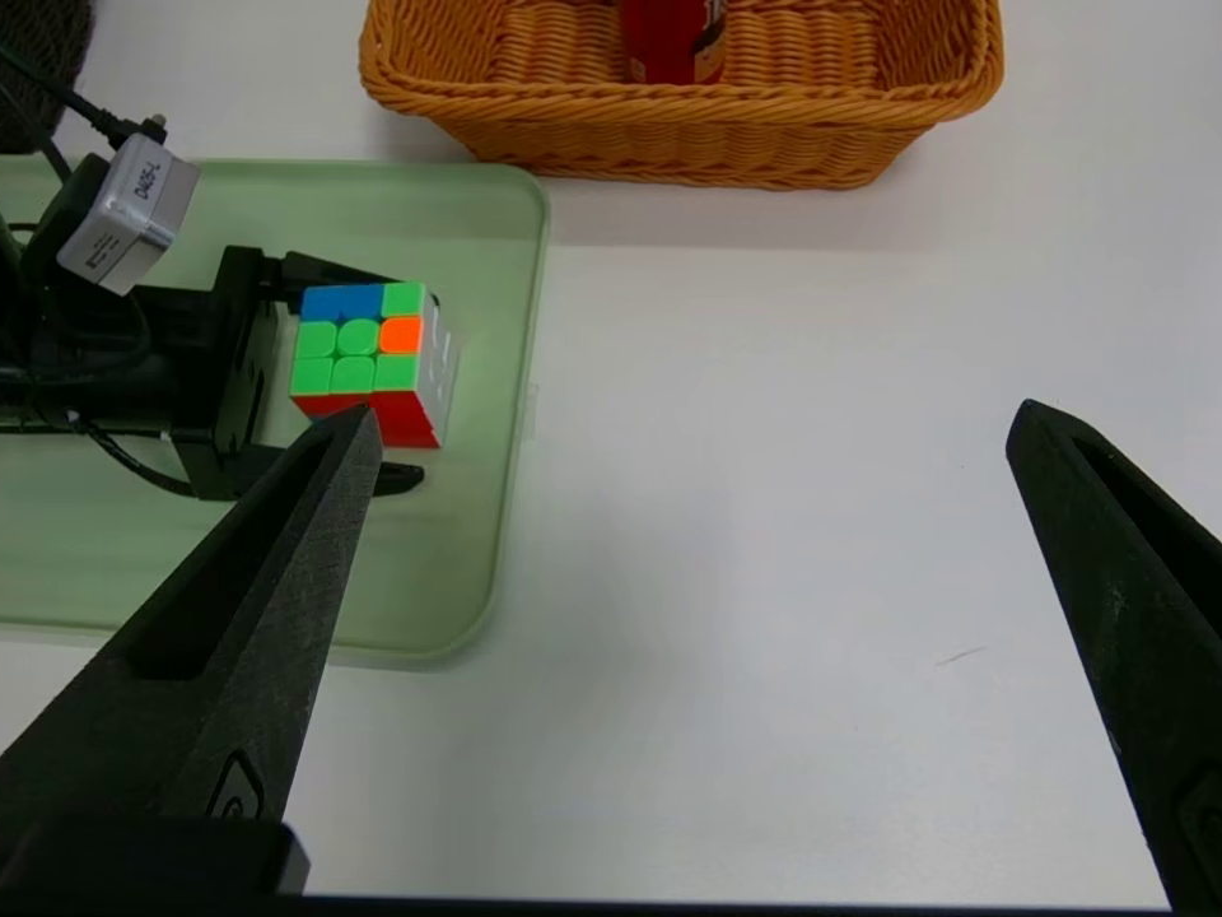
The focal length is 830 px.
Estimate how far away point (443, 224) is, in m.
0.452
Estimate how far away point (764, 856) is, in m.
0.320
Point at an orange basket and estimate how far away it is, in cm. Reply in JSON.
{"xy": [820, 138], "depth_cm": 39.3}
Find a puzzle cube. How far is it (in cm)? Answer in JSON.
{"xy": [373, 335], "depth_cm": 35.8}
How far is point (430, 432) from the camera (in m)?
0.382
